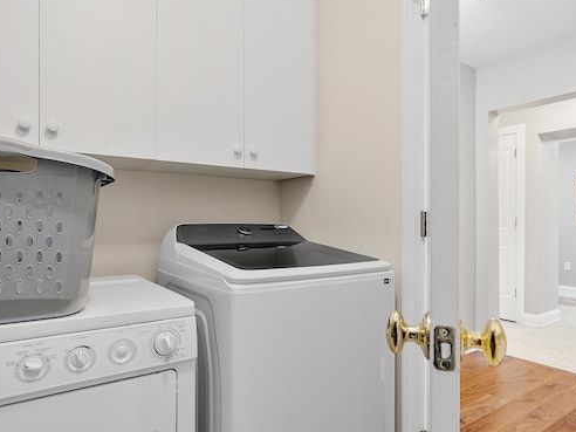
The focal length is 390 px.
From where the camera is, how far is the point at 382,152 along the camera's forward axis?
162 cm

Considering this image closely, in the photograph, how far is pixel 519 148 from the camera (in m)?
4.38

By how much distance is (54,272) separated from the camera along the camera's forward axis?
0.95 m

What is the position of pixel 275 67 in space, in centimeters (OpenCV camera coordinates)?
(-6, -68, 178)

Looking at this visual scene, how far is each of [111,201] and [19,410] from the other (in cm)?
96

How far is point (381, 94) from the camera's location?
5.36ft

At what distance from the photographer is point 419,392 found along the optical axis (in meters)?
1.46

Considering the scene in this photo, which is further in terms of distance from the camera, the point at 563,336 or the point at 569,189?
the point at 569,189

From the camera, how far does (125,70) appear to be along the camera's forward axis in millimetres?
1395

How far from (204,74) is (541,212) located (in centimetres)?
426

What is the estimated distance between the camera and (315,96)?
194cm

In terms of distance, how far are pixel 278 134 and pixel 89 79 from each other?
2.64 ft

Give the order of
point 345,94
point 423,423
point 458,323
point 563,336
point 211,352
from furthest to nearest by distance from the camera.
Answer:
point 563,336 → point 345,94 → point 423,423 → point 211,352 → point 458,323

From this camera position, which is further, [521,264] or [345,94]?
[521,264]

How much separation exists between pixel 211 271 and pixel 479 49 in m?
1.96

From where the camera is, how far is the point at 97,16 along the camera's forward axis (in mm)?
1337

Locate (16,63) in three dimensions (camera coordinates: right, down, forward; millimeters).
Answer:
(-862, -484, 1190)

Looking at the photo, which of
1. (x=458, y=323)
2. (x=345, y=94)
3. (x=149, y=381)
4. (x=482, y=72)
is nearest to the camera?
(x=458, y=323)

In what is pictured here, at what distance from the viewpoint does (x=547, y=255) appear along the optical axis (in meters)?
4.53

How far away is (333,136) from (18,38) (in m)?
1.27

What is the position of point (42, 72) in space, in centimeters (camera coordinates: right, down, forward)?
(-81, -47, 124)

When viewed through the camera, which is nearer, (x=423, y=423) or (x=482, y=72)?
(x=423, y=423)

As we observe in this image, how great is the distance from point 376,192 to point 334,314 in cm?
58
